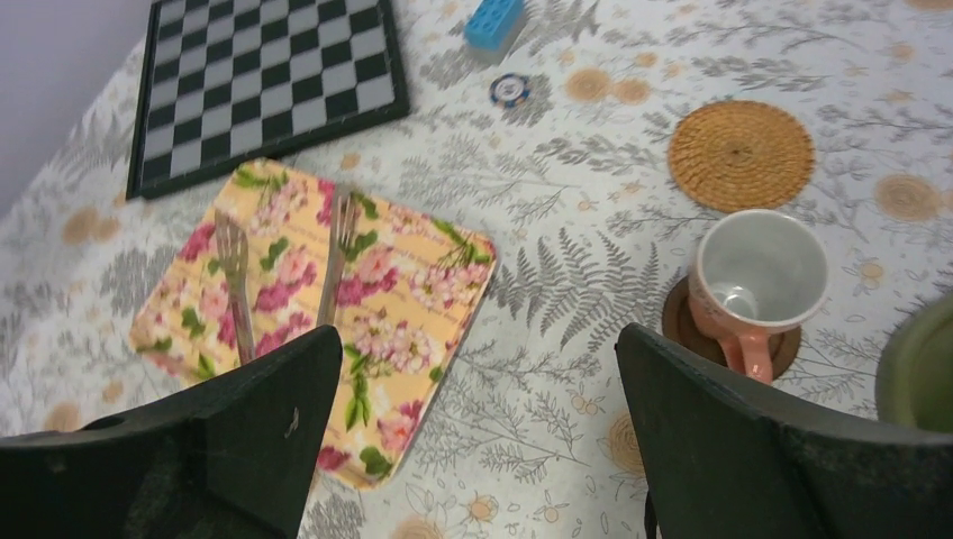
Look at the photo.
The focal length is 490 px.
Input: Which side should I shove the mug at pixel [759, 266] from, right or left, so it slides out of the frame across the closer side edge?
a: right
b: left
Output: b
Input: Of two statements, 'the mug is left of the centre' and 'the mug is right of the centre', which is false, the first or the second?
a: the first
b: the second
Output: a
